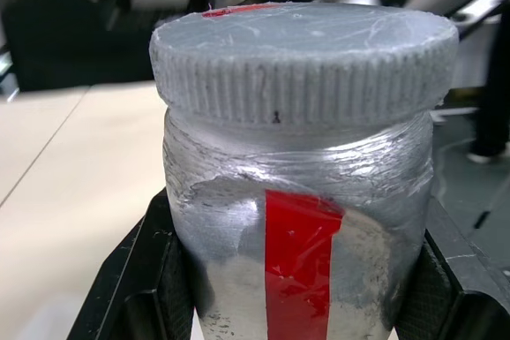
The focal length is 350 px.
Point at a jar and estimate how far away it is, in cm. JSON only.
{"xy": [298, 127], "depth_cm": 5.1}
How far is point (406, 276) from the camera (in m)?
0.065
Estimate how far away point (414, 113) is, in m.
0.054
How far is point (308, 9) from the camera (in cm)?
7.2
